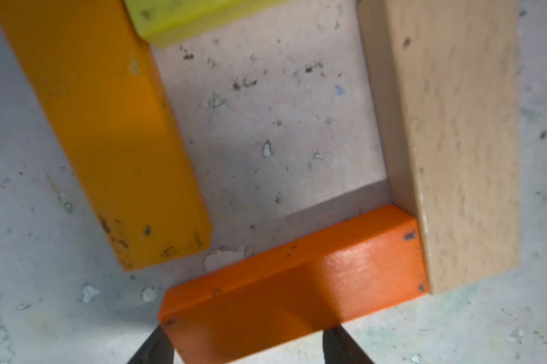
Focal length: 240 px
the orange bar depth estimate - 0.078 m
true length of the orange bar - 0.087 m
